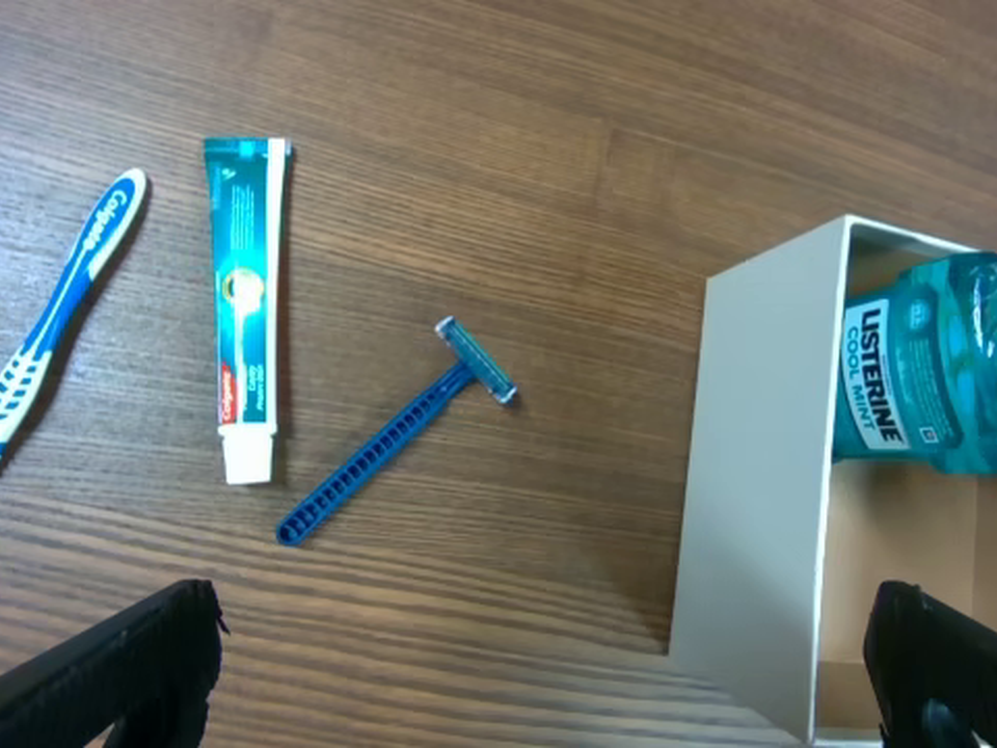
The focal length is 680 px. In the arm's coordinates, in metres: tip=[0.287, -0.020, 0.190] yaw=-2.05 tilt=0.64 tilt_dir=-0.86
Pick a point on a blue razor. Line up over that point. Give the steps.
Blue razor: at (474, 366)
Spot straight below the gripper: (415, 514)
Offset right in the picture ~ 0.022 m
Offset up in the picture ~ 0.062 m
Picture right, in the arm's axes = (cos(yaw), sin(yaw)) = (cos(-2.05), sin(-2.05)) = (-0.461, -0.887)
Picture up, in the arm's axes = (-sin(yaw), cos(yaw)) = (0.887, -0.461)
Move = offset right * picture right + offset up * picture up = 0.022 * (-0.461, -0.887) + 0.062 * (0.887, -0.461) = (0.045, -0.048) m
Goal = tip + move = (0.287, -0.020) + (0.045, -0.048) = (0.332, -0.068) m
Length of the move = sqrt(0.045**2 + (-0.048)**2) = 0.066 m
Lined up to begin with (within 0.02 m)? 0.066 >= 0.02, so no
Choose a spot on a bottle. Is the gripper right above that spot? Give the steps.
Bottle: at (964, 362)
Spot straight below the gripper: (415, 514)
Offset right in the picture ~ 0.163 m
Offset up in the picture ~ 0.054 m
Picture right, in the arm's axes = (cos(yaw), sin(yaw)) = (cos(-2.05), sin(-2.05)) = (-0.461, -0.887)
Picture up, in the arm's axes = (-sin(yaw), cos(yaw)) = (0.887, -0.461)
Move = offset right * picture right + offset up * picture up = 0.163 * (-0.461, -0.887) + 0.054 * (0.887, -0.461) = (-0.027, -0.169) m
Goal = tip + move = (0.287, -0.020) + (-0.027, -0.169) = (0.260, -0.189) m
Length of the move = sqrt((-0.027)**2 + (-0.169)**2) = 0.171 m
Lined up (within 0.02 m)? 0.171 >= 0.02, so no
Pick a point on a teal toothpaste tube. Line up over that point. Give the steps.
Teal toothpaste tube: at (244, 158)
Spot straight below the gripper: (415, 514)
Offset right in the picture ~ -0.077 m
Offset up in the picture ~ 0.145 m
Picture right, in the arm's axes = (cos(yaw), sin(yaw)) = (cos(-2.05), sin(-2.05)) = (-0.461, -0.887)
Picture up, in the arm's axes = (-sin(yaw), cos(yaw)) = (0.887, -0.461)
Move = offset right * picture right + offset up * picture up = -0.077 * (-0.461, -0.887) + 0.145 * (0.887, -0.461) = (0.164, 0.001) m
Goal = tip + move = (0.287, -0.020) + (0.164, 0.001) = (0.451, -0.019) m
Length of the move = sqrt(0.164**2 + 0.001**2) = 0.164 m
Lined up to begin with (within 0.02 m)? 0.164 >= 0.02, so no
